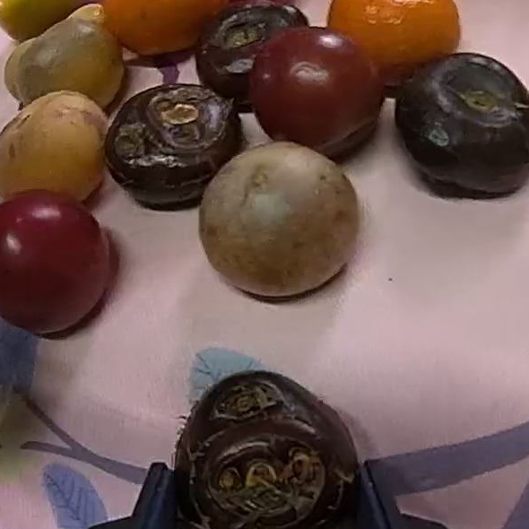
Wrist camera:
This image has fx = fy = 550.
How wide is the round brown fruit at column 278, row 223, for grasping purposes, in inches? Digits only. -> 1.6
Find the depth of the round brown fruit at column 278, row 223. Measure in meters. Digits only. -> 0.128
